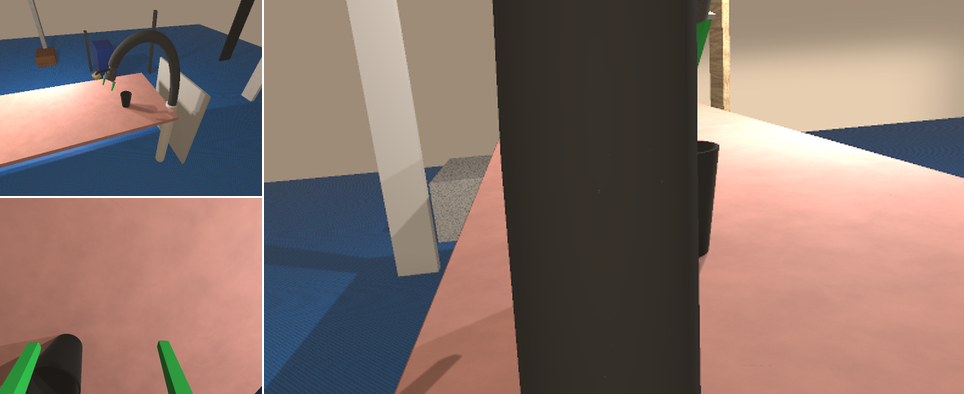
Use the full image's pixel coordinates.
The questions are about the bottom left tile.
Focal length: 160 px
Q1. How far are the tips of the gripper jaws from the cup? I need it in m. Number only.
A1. 0.197

